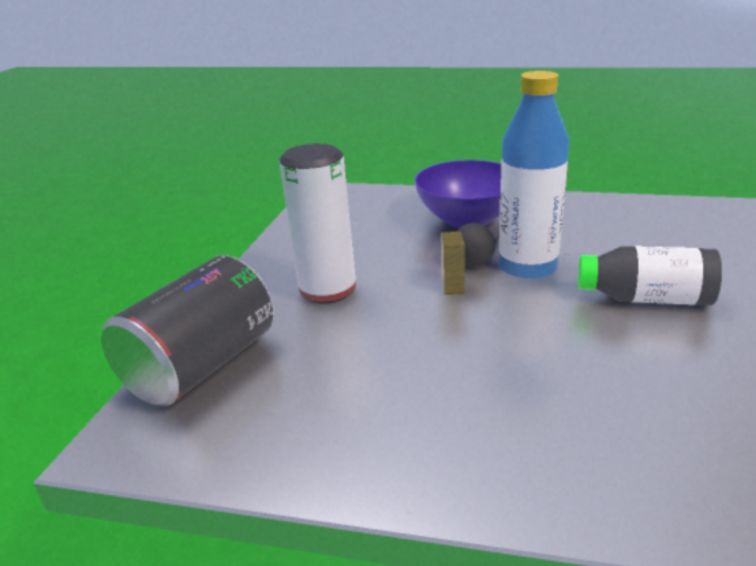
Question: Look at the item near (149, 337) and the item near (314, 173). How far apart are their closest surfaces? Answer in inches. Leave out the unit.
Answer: 2.3

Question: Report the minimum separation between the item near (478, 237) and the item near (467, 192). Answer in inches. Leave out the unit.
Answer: 1.2

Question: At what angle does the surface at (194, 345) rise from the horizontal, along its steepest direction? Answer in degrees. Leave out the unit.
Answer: 72

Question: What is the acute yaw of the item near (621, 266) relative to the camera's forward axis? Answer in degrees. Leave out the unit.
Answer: 76

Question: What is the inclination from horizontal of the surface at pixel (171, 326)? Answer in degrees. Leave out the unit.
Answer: 40

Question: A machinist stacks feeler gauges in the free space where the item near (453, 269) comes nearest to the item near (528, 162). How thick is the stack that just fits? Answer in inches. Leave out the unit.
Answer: 1.7

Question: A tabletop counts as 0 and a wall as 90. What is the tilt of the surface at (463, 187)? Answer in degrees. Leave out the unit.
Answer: 51

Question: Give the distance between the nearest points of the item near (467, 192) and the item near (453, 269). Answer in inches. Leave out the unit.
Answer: 3.1

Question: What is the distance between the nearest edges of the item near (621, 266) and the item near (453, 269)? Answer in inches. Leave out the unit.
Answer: 4.0

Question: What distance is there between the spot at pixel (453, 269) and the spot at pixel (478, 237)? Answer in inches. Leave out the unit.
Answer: 1.9

